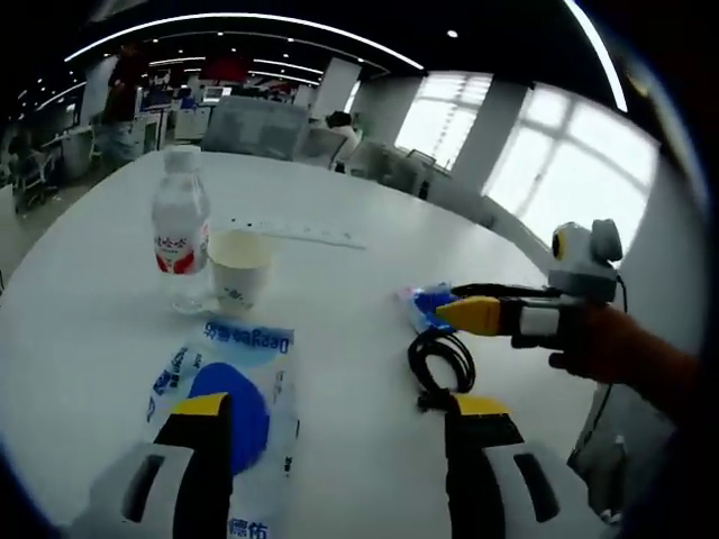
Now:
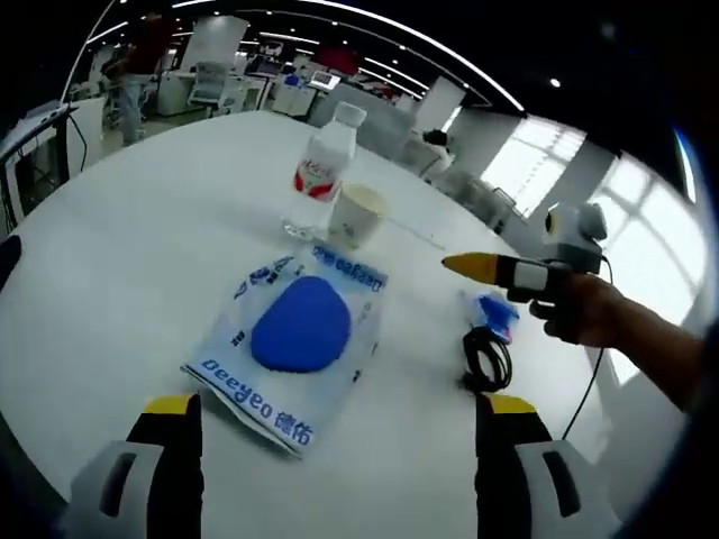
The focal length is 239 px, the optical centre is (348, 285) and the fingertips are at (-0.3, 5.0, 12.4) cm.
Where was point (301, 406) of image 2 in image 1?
[247, 508]
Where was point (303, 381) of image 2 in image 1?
[241, 482]
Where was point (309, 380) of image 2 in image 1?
[246, 479]
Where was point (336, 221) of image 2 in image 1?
[219, 285]
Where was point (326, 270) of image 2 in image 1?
[224, 348]
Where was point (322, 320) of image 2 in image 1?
[237, 411]
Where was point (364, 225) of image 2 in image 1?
[248, 281]
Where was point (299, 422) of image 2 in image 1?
[251, 523]
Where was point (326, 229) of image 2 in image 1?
[214, 294]
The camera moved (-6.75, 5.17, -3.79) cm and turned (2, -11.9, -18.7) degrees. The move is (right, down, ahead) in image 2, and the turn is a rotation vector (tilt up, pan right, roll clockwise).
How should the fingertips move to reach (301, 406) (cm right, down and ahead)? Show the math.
Match in image 1: (247, 508)
Lens distortion: too large to triangulate
Depth ≈ 15.7 cm
Right of the camera ≈ -3.4 cm
Down from the camera ≈ 8.9 cm
Offset = (right, down, depth) - fingertips = (-3.4, 8.9, 15.7) - (-0.3, 5.0, 12.4) = (-3.1, 3.9, 3.3) cm
Would closing now pinch that exact spot? no
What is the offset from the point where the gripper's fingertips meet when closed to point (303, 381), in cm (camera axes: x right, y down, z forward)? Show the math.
Match in image 1: (241, 482)
Lens distortion: too large to triangulate
Depth ≈ 17.5 cm
Right of the camera ≈ -3.5 cm
Down from the camera ≈ 7.5 cm
Offset = (right, down, depth) - fingertips = (-3.5, 7.5, 17.5) - (-0.3, 5.0, 12.4) = (-3.2, 2.5, 5.1) cm
Would closing now pinch that exact spot? no
